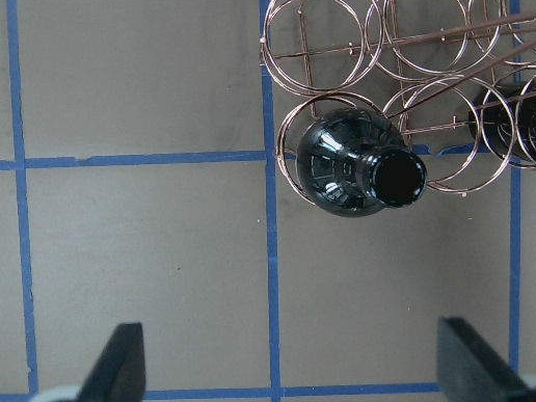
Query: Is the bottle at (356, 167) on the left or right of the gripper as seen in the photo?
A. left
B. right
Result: B. right
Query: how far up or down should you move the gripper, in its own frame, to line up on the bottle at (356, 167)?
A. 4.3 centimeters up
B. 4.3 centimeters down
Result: A. 4.3 centimeters up
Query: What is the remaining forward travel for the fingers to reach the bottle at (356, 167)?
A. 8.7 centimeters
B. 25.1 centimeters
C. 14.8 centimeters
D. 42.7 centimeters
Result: A. 8.7 centimeters
